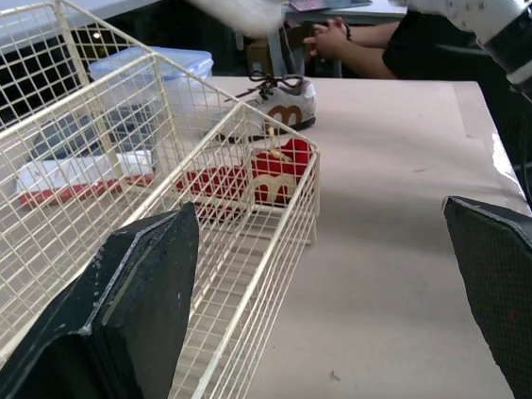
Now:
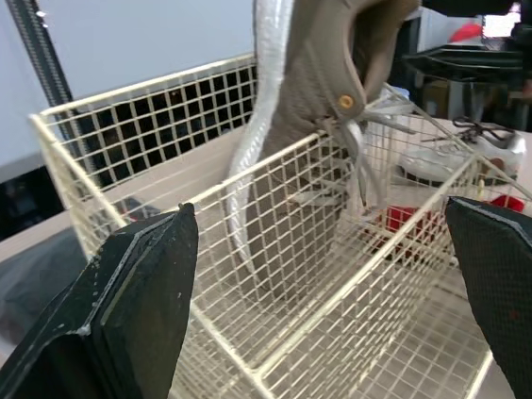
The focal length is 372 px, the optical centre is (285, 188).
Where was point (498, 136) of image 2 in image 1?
[289, 84]
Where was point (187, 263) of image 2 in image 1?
on the gripper
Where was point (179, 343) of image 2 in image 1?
on the gripper
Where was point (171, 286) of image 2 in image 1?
on the gripper
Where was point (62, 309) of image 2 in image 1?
on the gripper
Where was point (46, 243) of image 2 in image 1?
out of view
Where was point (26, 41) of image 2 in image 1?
out of view
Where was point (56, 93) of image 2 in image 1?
out of view
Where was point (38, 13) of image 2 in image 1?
out of view
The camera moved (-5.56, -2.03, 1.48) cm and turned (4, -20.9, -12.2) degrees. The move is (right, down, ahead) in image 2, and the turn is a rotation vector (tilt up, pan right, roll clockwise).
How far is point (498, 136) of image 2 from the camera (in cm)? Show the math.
In image 1: (289, 84)
Lens distortion: small
With the camera's turn undone = (289, 84) rotated by (-4, 20.9, 12.2) degrees = (451, 123)
Shift in x = 451 - 498 = -47 px
Pixels from centre = 451 - 285 = 166 px
Depth = (focal length * move right - pixels from centre * move ahead) / shift = (372 * (-5.56) - 166 * 1.48) / (-47) = (-2068.32 - 245.68) / (-47) = -2314 / (-47) = 49.2 cm
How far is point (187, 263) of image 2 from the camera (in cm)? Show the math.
In image 1: it moves with the camera, so can't triangulate
Depth: about 9.0 cm
